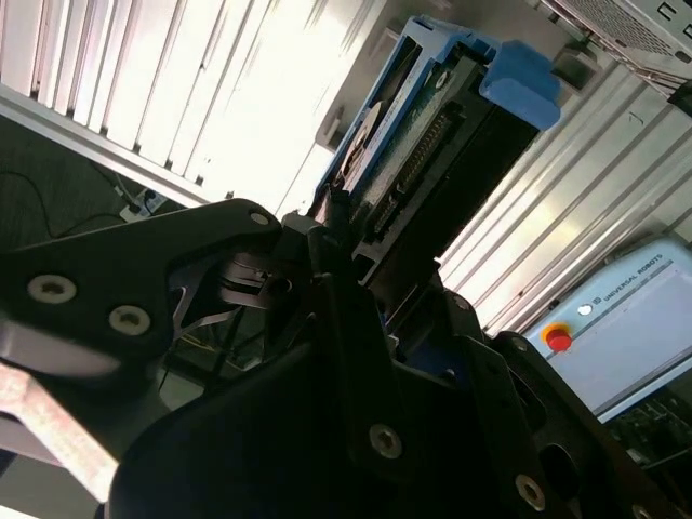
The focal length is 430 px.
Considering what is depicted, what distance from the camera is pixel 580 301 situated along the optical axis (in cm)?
53.4

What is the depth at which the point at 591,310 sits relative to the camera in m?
0.539

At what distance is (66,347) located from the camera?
0.206ft

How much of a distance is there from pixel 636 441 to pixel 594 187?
1.973m

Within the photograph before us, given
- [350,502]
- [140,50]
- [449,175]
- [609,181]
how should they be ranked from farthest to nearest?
[609,181], [140,50], [449,175], [350,502]

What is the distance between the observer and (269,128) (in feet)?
1.583

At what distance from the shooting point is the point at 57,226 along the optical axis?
1.538 m

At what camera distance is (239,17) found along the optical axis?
42.4cm

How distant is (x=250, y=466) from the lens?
0.059 metres

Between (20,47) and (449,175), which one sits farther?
(20,47)

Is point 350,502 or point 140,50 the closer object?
point 350,502

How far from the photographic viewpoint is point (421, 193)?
0.394 ft

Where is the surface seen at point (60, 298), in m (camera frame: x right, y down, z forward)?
(-0.045, 0.007, 0.067)

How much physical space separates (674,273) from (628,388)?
203 millimetres

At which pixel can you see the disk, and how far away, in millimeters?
(433, 162), 117 millimeters

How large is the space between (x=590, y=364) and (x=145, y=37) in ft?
2.252

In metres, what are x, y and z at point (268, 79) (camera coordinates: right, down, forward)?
(-0.080, -0.189, 0.454)

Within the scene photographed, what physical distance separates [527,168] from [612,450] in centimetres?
44.6
